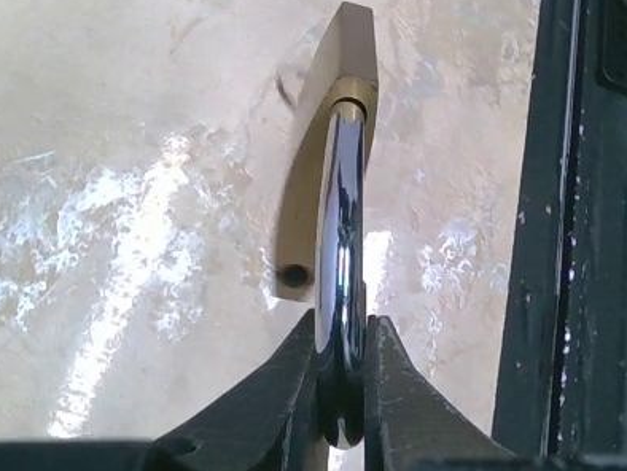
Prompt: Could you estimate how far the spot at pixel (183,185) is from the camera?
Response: 350 millimetres.

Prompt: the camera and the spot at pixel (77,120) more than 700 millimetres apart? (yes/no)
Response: No.

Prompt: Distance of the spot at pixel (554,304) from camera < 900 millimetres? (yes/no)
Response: Yes.

